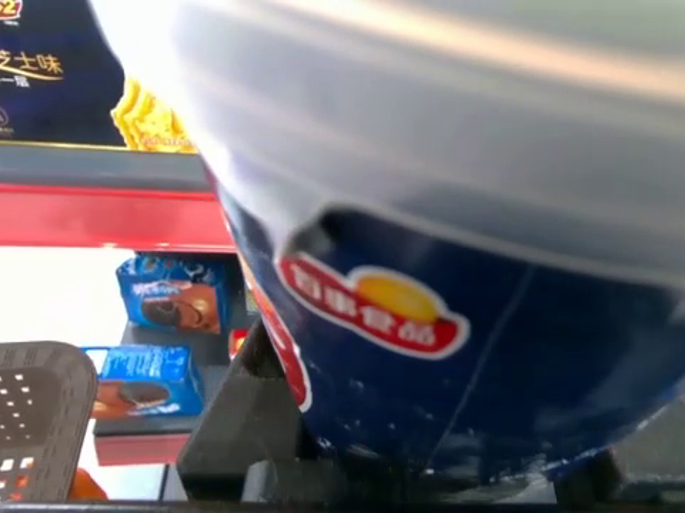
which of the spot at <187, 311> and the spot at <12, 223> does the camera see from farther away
the spot at <187, 311>
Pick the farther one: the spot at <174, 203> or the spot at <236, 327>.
the spot at <236, 327>
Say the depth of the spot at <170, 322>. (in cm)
around 67.6 centimeters
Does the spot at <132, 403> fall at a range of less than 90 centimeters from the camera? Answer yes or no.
yes
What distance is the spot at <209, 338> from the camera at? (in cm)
around 68.0 centimeters
